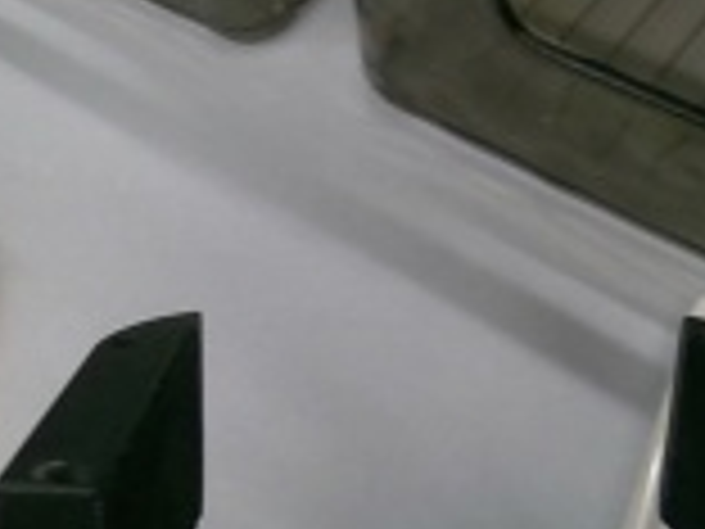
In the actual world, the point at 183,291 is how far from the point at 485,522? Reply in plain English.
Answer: The distance separating the point at 183,291 and the point at 485,522 is roughly 7 cm.
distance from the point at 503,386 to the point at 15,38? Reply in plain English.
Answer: The point at 503,386 and the point at 15,38 are 13 cm apart.
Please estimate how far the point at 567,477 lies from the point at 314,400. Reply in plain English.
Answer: Between the point at 567,477 and the point at 314,400, the distance is 4 cm.
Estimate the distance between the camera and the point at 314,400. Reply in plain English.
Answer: Along the camera's viewing axis, the point at 314,400 is 16 cm out.
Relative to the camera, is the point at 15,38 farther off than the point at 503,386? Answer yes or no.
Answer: yes
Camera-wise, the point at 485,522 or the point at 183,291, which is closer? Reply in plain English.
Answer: Comparing how far the point at 485,522 and the point at 183,291 are from the camera, the nearer is the point at 485,522.
